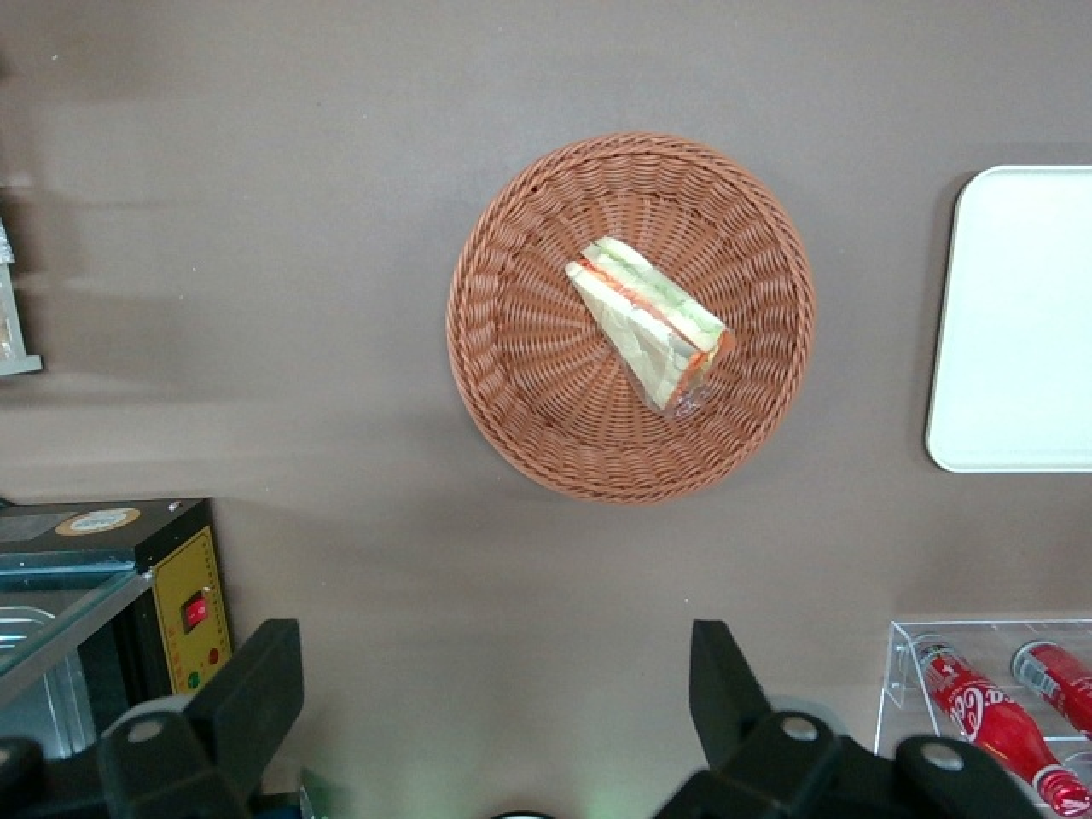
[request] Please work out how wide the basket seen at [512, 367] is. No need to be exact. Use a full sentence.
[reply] For the basket seen at [512, 367], the width is 29 centimeters.
